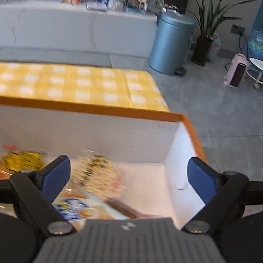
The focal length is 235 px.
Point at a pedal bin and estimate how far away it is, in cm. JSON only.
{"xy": [171, 43], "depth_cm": 149.6}
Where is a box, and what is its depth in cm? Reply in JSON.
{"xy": [83, 109], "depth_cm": 31.0}
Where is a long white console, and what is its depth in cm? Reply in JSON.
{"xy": [23, 25], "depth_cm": 141.2}
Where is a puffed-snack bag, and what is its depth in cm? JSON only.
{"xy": [98, 172], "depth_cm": 32.5}
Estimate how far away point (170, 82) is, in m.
1.547
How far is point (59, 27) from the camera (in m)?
1.483
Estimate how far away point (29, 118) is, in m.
0.306
